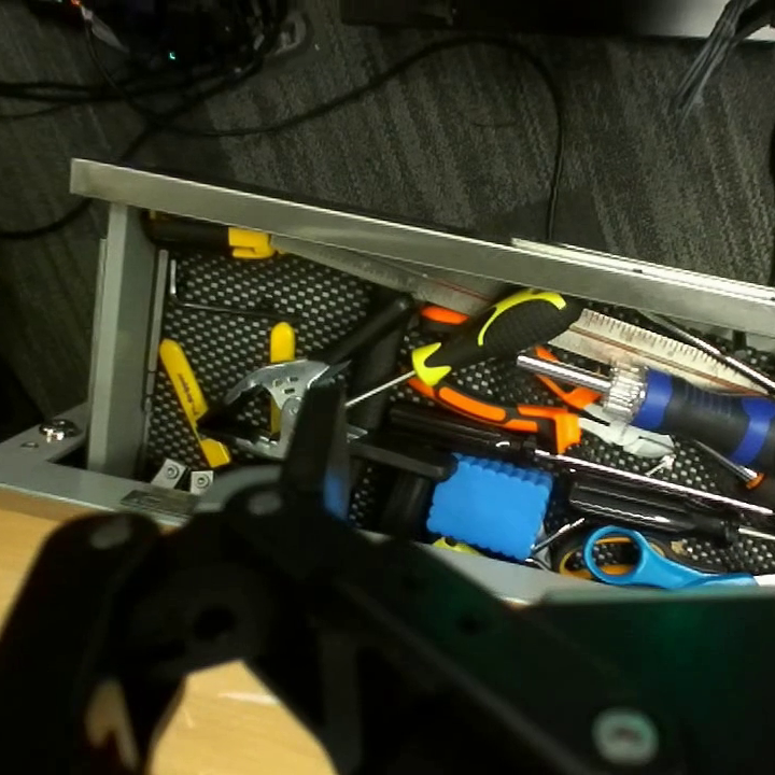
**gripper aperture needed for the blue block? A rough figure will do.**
Best guess: 65 mm.

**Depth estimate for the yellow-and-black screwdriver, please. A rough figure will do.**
410 mm, roughly.

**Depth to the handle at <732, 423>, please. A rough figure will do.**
Looks like 444 mm.

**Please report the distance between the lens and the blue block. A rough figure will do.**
The depth is 461 mm.

